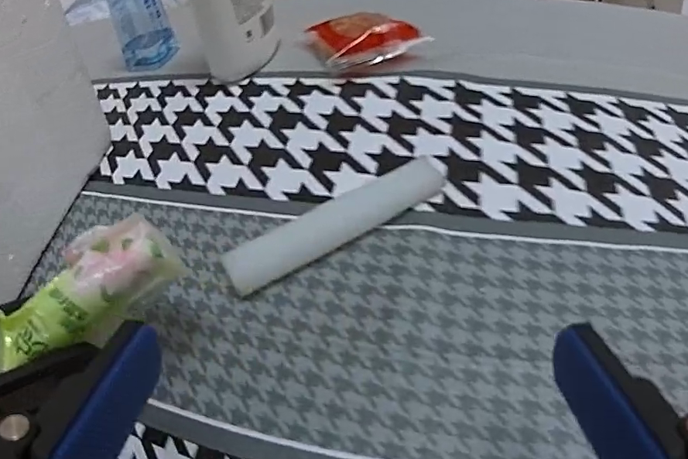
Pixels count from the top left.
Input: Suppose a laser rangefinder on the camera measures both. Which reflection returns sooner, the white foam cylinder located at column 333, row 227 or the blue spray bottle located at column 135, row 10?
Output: the white foam cylinder
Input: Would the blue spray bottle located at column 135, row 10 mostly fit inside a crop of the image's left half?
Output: yes
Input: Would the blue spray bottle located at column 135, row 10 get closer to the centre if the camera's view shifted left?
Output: yes
